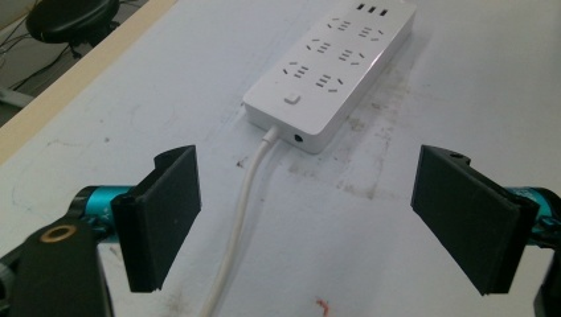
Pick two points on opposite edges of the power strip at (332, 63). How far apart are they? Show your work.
Actual size ≈ 9.0 cm
Edges: (301, 39), (367, 90)
Size in pixels = sqrt((367 - 301)^2 + (90 - 39)^2) = 83 px
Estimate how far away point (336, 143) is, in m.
0.264
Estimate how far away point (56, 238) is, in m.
0.063
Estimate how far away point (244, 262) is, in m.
0.211
